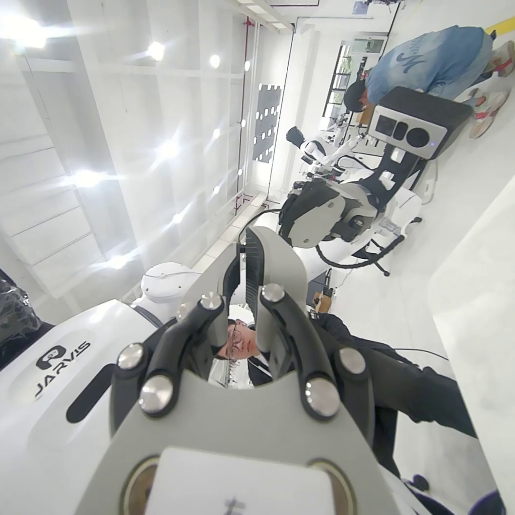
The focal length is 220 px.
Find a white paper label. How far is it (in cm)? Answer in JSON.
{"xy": [193, 482], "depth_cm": 4.5}
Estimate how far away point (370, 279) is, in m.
2.755
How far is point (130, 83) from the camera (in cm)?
340.2
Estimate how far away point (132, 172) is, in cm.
382.2
